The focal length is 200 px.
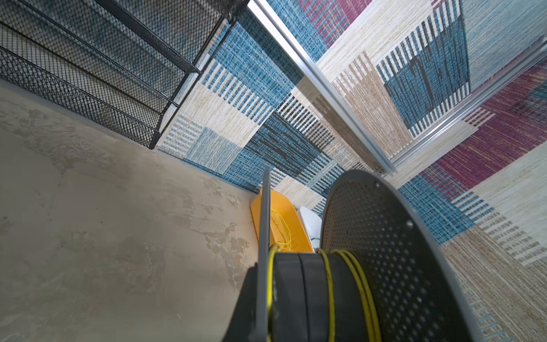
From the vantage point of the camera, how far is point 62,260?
0.791ft

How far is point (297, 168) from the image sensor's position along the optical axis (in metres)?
0.732

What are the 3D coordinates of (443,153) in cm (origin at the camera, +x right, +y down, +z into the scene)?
(61.9, -6.0, 74.6)

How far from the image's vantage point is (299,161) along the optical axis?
2.335ft

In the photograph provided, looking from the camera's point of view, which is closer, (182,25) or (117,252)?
(117,252)

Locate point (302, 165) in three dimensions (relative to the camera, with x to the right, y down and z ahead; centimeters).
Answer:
(10.4, -2.0, 72.8)

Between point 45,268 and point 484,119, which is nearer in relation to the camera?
point 45,268

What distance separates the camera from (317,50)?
18.81 inches

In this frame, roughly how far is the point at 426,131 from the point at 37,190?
1.066m

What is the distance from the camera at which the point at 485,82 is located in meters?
0.701

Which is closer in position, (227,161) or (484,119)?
(227,161)

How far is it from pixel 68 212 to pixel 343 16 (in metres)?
0.615

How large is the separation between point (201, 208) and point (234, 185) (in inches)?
7.54

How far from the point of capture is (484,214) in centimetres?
62.2

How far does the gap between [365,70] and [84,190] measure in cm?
67.1

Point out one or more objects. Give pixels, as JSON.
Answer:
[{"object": "yellow cable", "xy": [330, 286]}]

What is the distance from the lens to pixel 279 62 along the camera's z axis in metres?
0.474

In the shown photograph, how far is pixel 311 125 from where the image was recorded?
62.5 centimetres
